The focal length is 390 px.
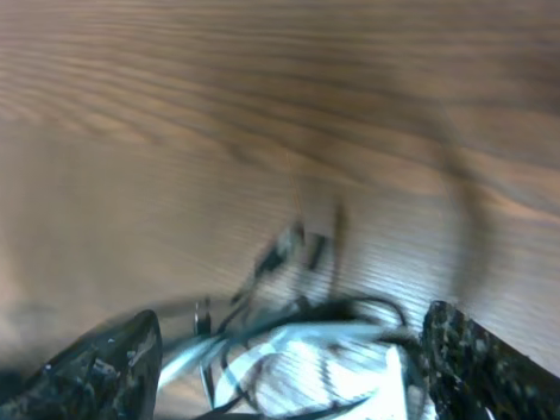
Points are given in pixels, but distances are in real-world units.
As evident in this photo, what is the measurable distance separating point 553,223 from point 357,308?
0.11 m

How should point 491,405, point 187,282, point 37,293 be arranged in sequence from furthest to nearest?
point 37,293 > point 187,282 > point 491,405

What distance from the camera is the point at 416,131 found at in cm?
21.2

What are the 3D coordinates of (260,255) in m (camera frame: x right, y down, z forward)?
(-0.013, 0.031, 0.264)

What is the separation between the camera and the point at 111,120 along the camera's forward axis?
0.35m

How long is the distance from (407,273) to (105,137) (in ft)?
0.94

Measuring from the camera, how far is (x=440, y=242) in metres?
0.21

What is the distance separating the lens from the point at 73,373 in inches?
2.56

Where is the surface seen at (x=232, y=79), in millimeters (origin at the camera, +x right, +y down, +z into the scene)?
(-34, -94, 278)

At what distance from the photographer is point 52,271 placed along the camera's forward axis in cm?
39.3

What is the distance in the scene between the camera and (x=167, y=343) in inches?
12.22

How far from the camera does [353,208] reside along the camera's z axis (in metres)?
0.23

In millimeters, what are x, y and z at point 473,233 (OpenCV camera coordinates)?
(100, 12, 198)

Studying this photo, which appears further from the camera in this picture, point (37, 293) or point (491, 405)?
point (37, 293)

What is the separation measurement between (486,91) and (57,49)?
401mm

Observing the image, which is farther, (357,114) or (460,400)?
(357,114)

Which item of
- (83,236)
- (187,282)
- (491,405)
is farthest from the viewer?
(83,236)

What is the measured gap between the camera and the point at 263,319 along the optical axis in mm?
264

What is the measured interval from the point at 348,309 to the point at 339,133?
10.7cm

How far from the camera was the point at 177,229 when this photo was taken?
0.30 m

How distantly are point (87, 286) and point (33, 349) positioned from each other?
123 millimetres

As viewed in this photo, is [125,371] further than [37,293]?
No

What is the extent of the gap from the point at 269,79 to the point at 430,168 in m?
0.12
